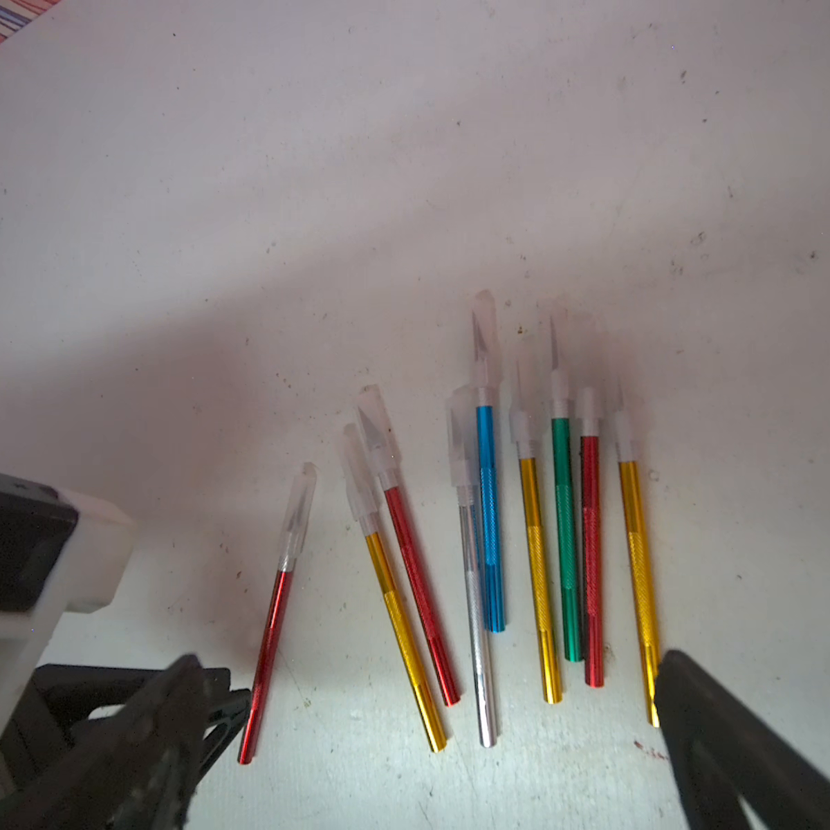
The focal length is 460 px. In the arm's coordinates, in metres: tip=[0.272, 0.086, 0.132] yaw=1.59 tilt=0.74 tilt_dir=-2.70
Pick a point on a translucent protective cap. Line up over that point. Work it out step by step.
Translucent protective cap: pixel (302, 488)
Where the gripper would land: (531, 592)
Error right in the picture ≈ -0.126 m
Error up in the picture ≈ 0.044 m
Picture right, in the arm's axes = (cos(yaw), sin(yaw)) = (cos(1.59), sin(1.59)) = (-0.019, 1.000)
Picture up, in the arm's axes = (-sin(yaw), cos(yaw)) = (-1.000, -0.019)
Move = error right × picture right + error up × picture up = -0.126 × (-0.019, 1.000) + 0.044 × (-1.000, -0.019) = (-0.042, -0.127) m
Goal = tip + move = (0.272, 0.086) + (-0.042, -0.127) = (0.230, -0.041) m
Distance to move = √((-0.042)² + (-0.127)²) = 0.134 m
Lined up to begin with (within 0.02 m)? 0.134 ≥ 0.02, so no
